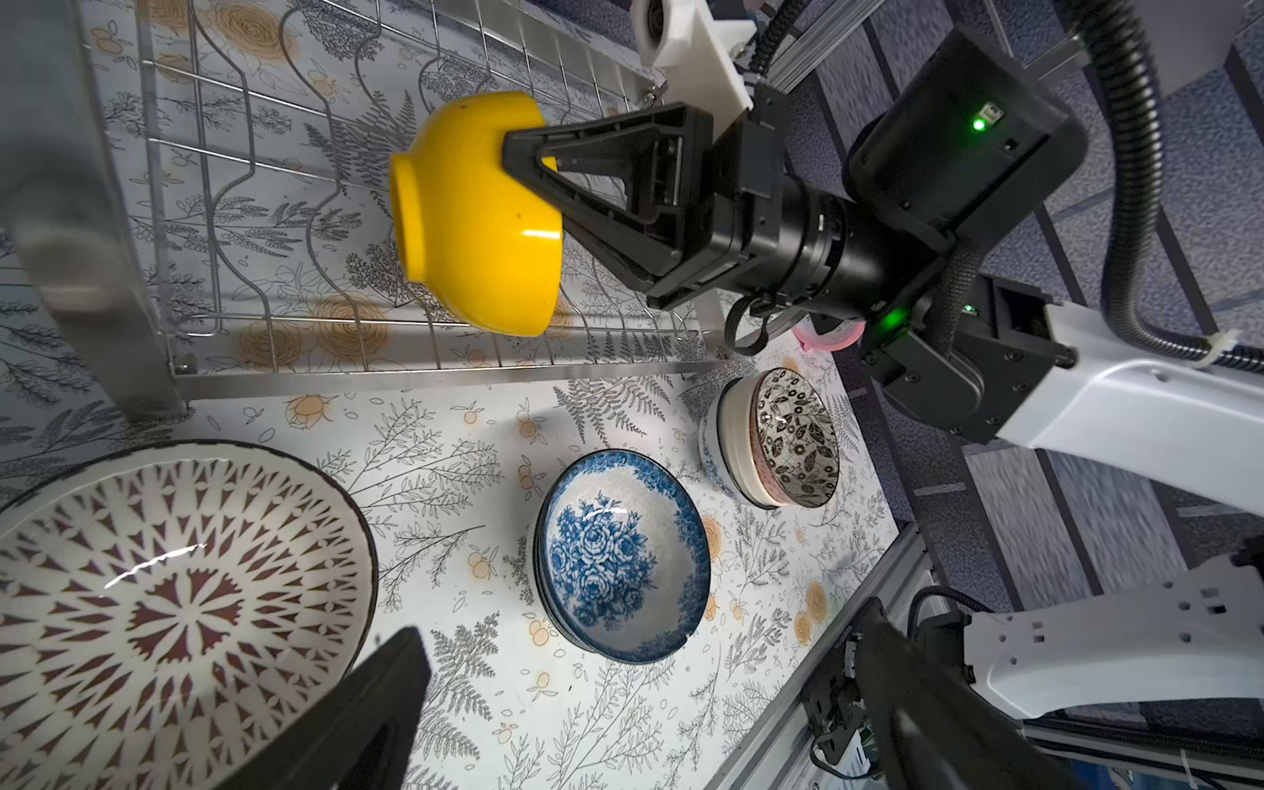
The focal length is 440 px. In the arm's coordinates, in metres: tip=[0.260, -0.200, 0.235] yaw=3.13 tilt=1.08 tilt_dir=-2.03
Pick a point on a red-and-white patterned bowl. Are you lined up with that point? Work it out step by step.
Red-and-white patterned bowl: pixel (171, 602)
Spot straight below the gripper: (396, 631)
Offset right in the image ~ -0.094 m
Offset up in the image ~ 0.011 m
Image right, in the arm's axes = (cos(yaw), sin(yaw)) = (cos(3.13), sin(3.13)) = (-1.000, 0.012)
Image up, in the arm's axes = (-sin(yaw), cos(yaw)) = (-0.012, -1.000)
Move = offset right * image right + offset up * image up = -0.094 * (-1.000, 0.012) + 0.011 * (-0.012, -1.000) = (0.094, -0.012) m
Target = tip + move = (0.260, -0.200) + (0.094, -0.012) = (0.354, -0.212) m
Length of the move = sqrt(0.094**2 + (-0.012)**2) = 0.095 m
Lined up (within 0.02 m)? 0.095 >= 0.02, so no
